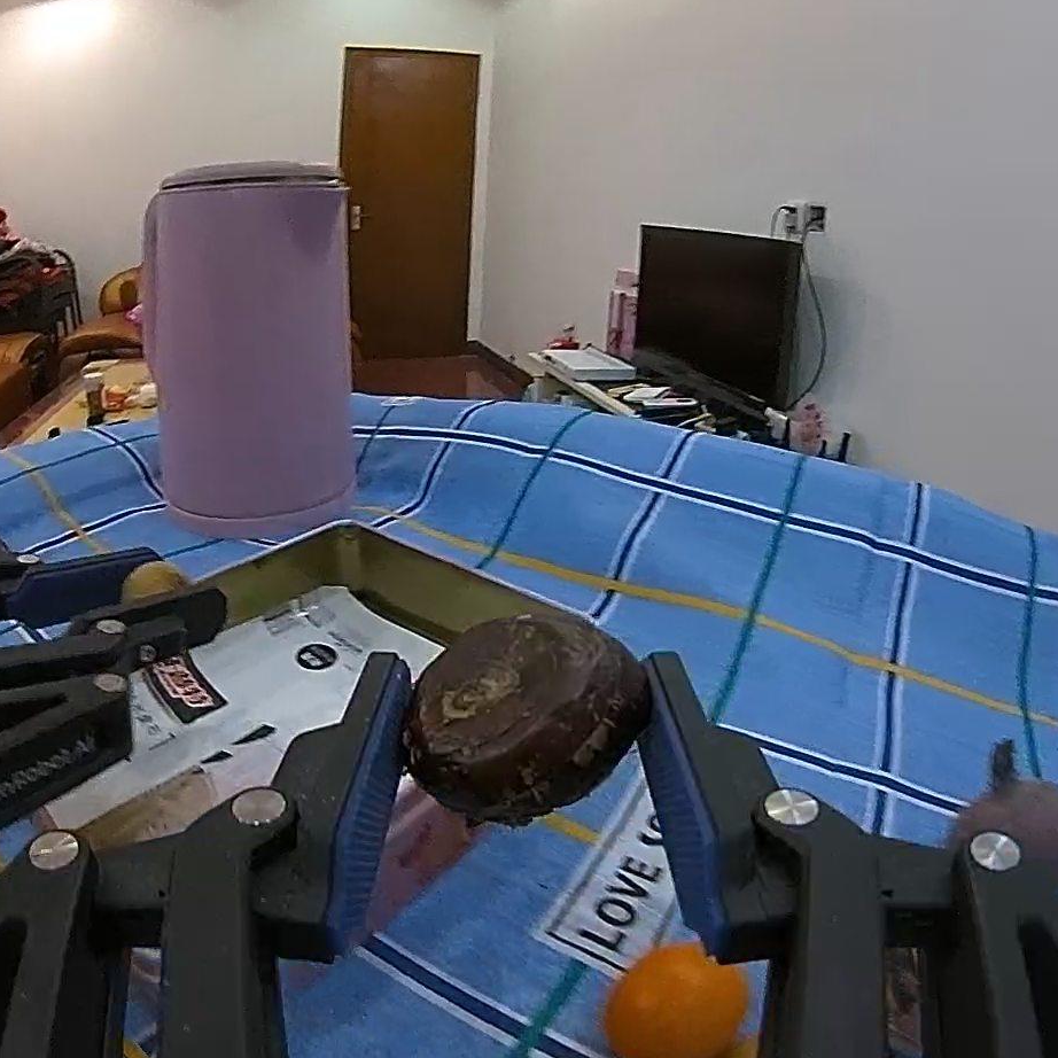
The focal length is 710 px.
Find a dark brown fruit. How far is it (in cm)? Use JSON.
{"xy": [524, 712], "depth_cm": 10.2}
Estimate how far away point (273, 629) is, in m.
0.314
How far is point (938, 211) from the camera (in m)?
1.298
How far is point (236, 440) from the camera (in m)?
0.404
